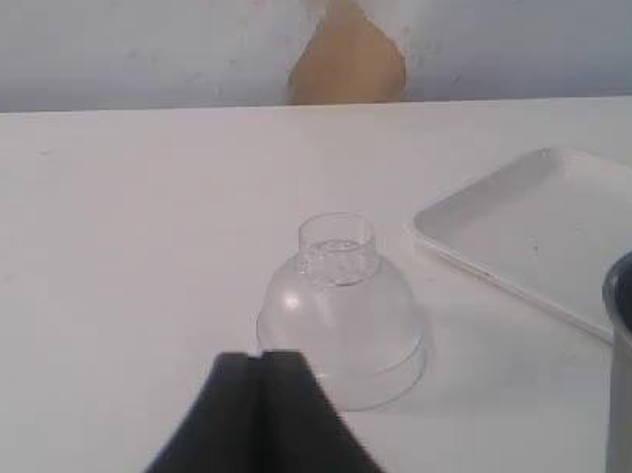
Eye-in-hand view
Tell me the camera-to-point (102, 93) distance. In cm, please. 76.6
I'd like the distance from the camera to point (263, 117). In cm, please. 72.6
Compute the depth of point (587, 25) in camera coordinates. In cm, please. 73.5
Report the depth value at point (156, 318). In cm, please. 45.7
